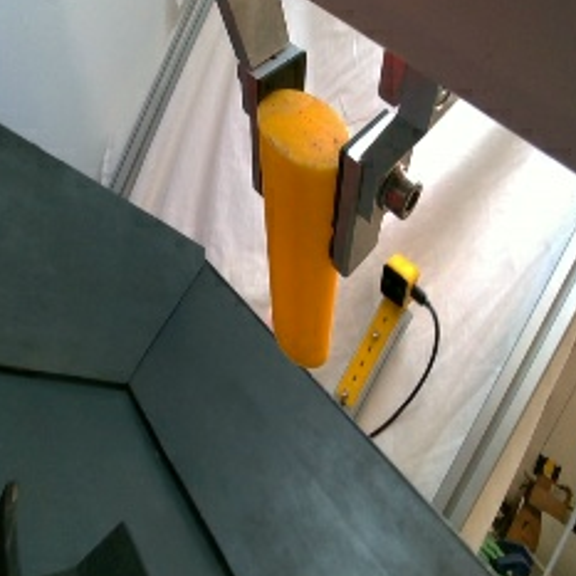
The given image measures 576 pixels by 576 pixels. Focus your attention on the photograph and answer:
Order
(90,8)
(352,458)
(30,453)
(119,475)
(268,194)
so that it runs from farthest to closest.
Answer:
(90,8) > (352,458) > (119,475) > (30,453) > (268,194)

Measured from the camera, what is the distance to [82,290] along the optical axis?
49.6 cm

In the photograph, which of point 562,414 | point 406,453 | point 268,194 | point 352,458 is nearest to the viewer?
point 268,194

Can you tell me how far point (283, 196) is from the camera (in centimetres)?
12.5

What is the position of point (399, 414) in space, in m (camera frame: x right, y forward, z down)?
(0.164, 0.569, 0.139)

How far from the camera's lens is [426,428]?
54.6 centimetres

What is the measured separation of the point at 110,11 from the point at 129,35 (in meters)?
0.059

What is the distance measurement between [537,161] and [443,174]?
0.126m

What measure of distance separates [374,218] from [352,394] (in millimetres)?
474

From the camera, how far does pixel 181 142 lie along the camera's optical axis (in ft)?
3.153

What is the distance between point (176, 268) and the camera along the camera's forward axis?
0.640m

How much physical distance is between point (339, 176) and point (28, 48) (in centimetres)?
101.6

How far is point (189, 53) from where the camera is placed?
3.338ft

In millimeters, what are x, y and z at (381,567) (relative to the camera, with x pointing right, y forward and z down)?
(98, 399, 218)

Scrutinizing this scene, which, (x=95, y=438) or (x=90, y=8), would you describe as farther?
(x=90, y=8)

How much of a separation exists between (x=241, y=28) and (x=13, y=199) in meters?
0.442

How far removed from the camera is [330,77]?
77.5 centimetres

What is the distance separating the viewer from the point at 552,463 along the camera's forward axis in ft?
12.565

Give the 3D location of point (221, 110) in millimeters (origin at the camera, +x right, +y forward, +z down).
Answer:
(-156, 901, -312)

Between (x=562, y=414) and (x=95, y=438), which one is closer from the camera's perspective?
(x=95, y=438)

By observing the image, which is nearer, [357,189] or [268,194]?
[357,189]

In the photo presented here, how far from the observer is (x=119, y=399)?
513mm

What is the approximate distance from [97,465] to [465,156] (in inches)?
23.36
